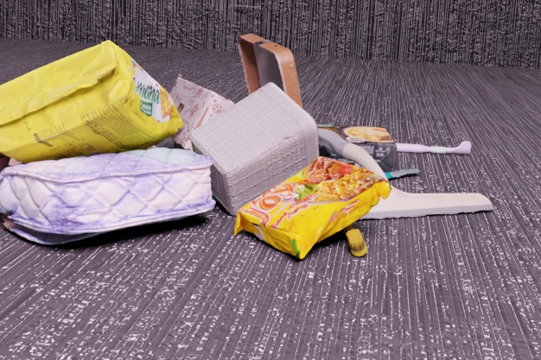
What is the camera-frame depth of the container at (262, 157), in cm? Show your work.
Edge pixels: (213, 193), (315, 121)
True size parallel to the image plane ~ 13.7 cm
Apparent size = sqrt((315 - 213)**2 + (193 - 121)**2) = 125 px
Focal length ~ 790 px
Distance from the camera = focal length * true size / apparent size = 790 * 13.7 / 125 = 86.6 cm
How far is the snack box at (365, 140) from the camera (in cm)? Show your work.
Edge pixels: (326, 124), (395, 170)
True size parallel to the image plane ~ 11.9 cm
Apparent size = sqrt((395 - 326)**2 + (170 - 124)**2) = 83 px
Distance from the camera = focal length * true size / apparent size = 790 * 11.9 / 83 = 113.3 cm
